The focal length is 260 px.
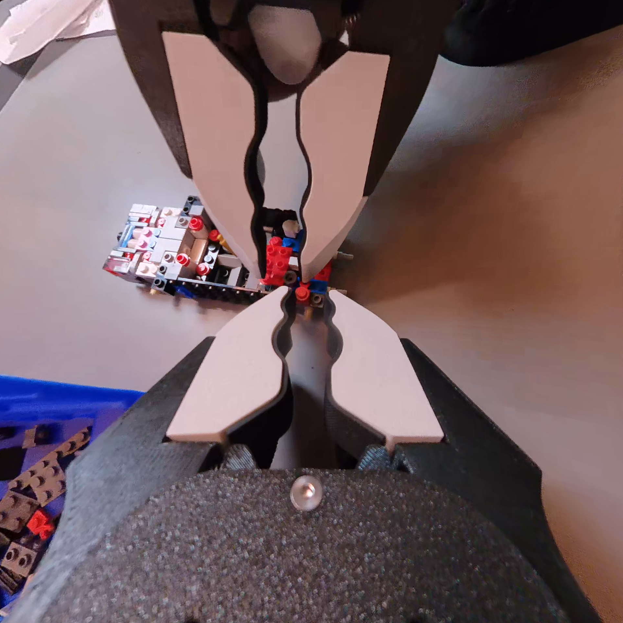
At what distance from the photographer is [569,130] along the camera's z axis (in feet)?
0.563

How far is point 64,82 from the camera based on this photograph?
0.885 feet

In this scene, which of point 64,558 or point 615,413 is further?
point 615,413

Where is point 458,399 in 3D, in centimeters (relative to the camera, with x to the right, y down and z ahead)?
(4.1, 2.4, 7.2)

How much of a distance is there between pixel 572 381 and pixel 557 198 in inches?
4.25

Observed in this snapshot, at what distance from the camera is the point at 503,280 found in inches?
5.82

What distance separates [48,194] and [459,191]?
321mm

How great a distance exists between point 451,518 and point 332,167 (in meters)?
0.106

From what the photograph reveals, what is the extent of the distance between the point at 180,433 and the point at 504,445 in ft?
0.251

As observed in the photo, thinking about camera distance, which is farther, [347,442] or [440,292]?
[440,292]

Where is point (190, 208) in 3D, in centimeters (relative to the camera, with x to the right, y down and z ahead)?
(-7.6, -6.4, 16.4)

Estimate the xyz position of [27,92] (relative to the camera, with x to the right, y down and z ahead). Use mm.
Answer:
(-295, -227, 273)

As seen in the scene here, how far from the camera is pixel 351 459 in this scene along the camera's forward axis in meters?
0.130

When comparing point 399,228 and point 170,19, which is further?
point 399,228

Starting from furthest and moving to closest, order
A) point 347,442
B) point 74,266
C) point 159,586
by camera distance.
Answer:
1. point 74,266
2. point 347,442
3. point 159,586

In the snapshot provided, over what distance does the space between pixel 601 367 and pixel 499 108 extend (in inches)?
7.08

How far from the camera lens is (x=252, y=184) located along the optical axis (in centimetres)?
10.8

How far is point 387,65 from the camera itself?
0.260 ft

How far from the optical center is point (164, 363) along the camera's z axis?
0.160 metres

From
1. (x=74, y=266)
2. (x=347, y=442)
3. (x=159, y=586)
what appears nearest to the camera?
(x=159, y=586)

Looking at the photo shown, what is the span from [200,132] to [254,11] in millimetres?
41

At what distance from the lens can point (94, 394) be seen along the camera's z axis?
9.2 cm

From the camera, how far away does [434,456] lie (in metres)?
0.059
